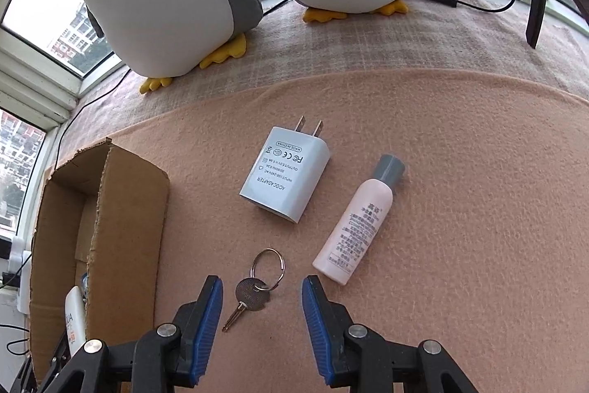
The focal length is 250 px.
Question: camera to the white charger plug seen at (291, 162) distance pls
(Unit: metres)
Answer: Looking through the camera, the white charger plug seen at (291, 162) is about 0.133 m away.

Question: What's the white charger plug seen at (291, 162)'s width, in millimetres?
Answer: A grasp on the white charger plug seen at (291, 162) requires a jaw opening of about 36 mm.

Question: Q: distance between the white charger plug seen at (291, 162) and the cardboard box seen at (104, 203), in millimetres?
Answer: The straight-line distance between the white charger plug seen at (291, 162) and the cardboard box seen at (104, 203) is 114 mm.

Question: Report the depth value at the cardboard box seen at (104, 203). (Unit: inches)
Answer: The depth of the cardboard box seen at (104, 203) is 5.3 in.

